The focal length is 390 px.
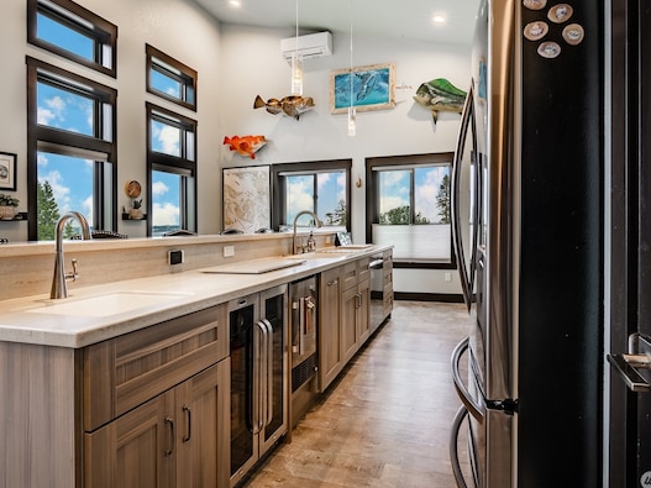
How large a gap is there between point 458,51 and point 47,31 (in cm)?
541

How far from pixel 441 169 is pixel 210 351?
5499 mm

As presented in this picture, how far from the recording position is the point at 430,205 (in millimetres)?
6360

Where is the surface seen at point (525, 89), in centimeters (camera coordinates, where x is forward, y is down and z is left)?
(98, -39, -51)

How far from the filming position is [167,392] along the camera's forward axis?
1258 millimetres

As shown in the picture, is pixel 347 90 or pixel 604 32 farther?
pixel 347 90

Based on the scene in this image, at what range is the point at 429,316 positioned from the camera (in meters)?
5.18

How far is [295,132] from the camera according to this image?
6983mm

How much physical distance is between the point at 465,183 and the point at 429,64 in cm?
197

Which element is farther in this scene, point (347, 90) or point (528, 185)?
point (347, 90)

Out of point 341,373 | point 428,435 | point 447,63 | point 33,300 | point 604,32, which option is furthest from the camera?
point 447,63

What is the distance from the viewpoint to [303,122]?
6.93m

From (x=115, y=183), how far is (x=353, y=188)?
3538 mm

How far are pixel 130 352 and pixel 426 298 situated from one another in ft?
18.5

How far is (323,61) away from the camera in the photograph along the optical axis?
6.80 meters

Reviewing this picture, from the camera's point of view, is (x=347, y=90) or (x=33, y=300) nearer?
(x=33, y=300)

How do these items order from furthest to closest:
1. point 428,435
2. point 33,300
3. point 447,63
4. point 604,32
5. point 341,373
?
1. point 447,63
2. point 341,373
3. point 428,435
4. point 33,300
5. point 604,32

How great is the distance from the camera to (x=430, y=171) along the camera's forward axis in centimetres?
629

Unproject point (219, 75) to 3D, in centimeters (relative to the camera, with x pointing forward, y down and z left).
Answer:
(738, -313, 197)

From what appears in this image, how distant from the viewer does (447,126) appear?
607 cm

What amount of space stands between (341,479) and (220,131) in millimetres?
6836

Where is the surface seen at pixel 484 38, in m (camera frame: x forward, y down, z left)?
(1.09, -0.58, -0.45)

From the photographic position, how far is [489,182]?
102 centimetres
